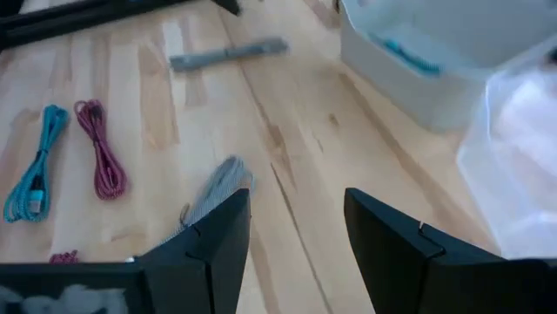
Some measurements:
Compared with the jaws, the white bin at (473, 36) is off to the right.
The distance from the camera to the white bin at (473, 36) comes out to 0.329m.
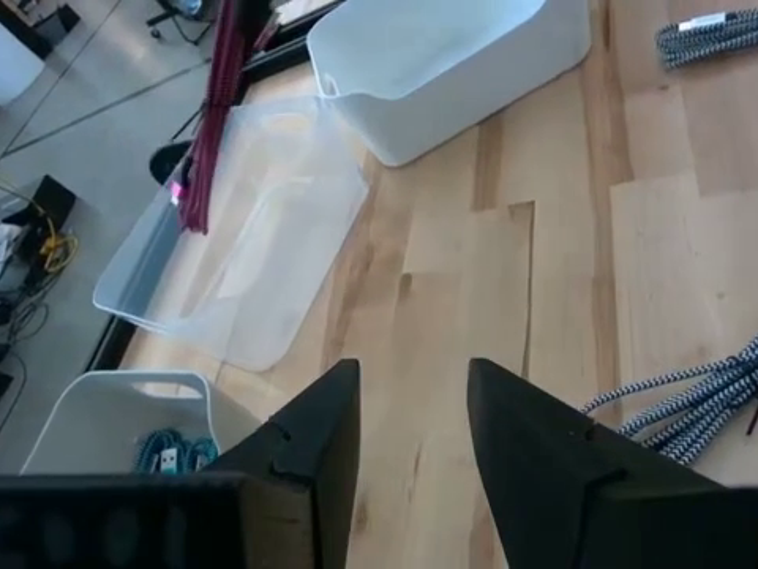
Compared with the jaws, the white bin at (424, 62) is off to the right.
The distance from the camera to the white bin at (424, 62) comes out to 0.462m.
